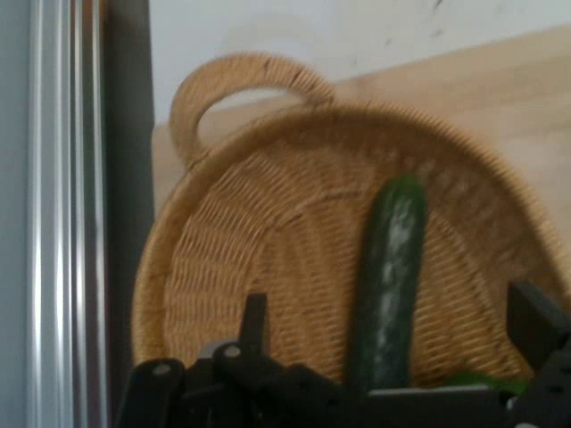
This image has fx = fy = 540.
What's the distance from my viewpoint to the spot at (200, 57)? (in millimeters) 452 millimeters.
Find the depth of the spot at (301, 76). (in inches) 12.1 inches.
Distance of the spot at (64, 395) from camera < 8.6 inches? No.
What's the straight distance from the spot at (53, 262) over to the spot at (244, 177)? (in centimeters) 21.3 centimeters.
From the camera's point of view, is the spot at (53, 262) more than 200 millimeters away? Yes.
